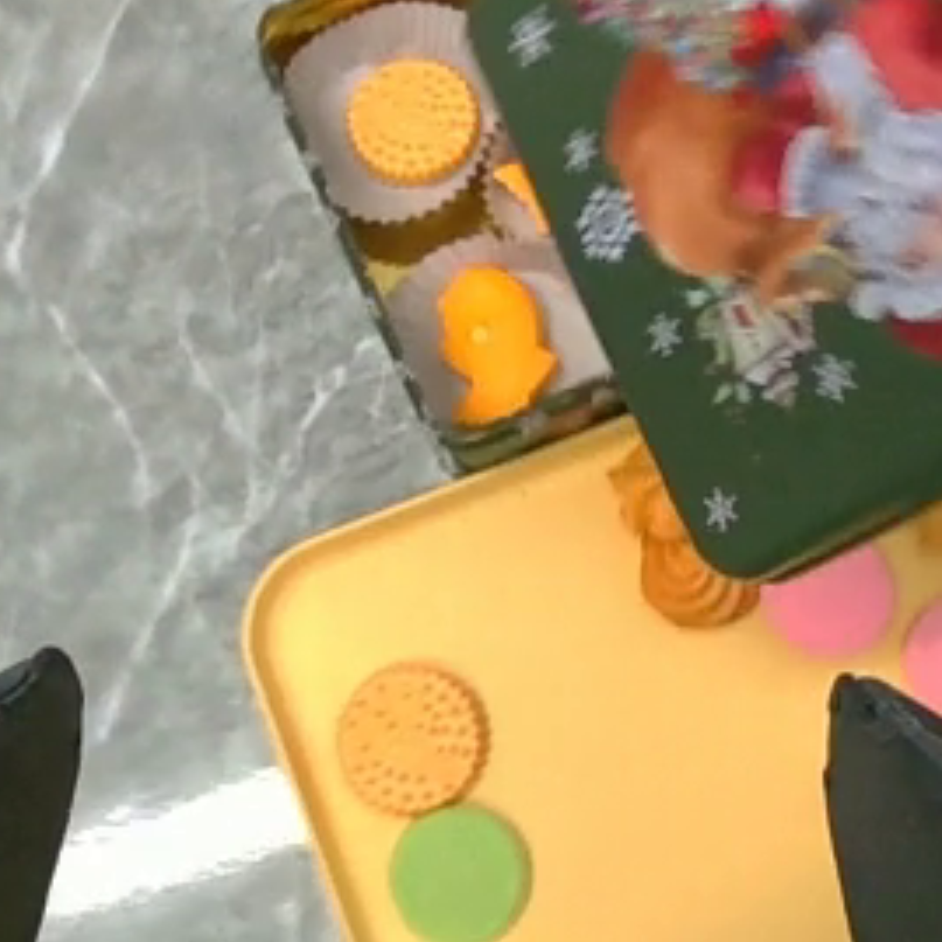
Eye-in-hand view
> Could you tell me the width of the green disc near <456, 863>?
Approximately 1.8in.
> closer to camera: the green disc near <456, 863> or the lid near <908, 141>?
The lid.
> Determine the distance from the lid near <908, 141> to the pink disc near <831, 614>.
Approximately 8.8in.
